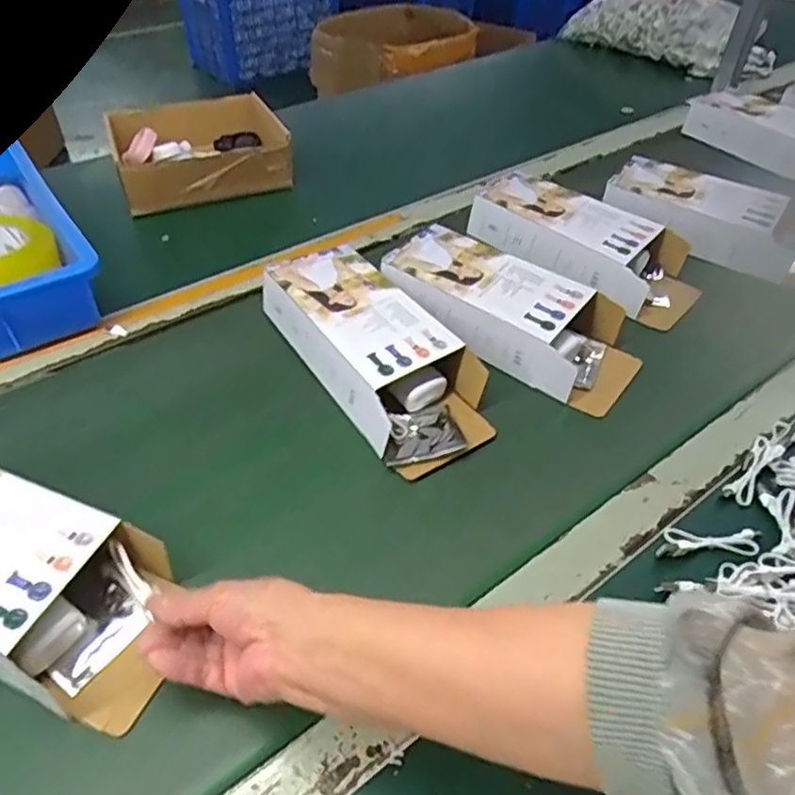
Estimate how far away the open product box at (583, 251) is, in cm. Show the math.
Opposite edges: (484, 187), (698, 297)
Real size ≈ 27.0 cm
Size in pixels = sqrt((698 - 484)^2 + (297 - 187)^2) = 241 px
Focal length ≈ 650 px
Depth = focal length * real size / size in pixels = 650 * 27.0 / 241 = 72.8 cm
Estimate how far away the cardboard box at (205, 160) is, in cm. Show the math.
Opposite edges: (115, 165), (290, 133)
Real size ≈ 23.5 cm
Size in pixels = sqrt((290 - 115)^2 + (165 - 133)^2) = 178 px
Depth = focal length * real size / size in pixels = 650 * 23.5 / 178 = 85.8 cm
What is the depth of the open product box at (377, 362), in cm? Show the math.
Opposite edges: (307, 255), (465, 453)
Real size ≈ 23.0 cm
Size in pixels = sqrt((465 - 307)^2 + (453 - 255)^2) = 253 px
Depth = focal length * real size / size in pixels = 650 * 23.0 / 253 = 59.1 cm
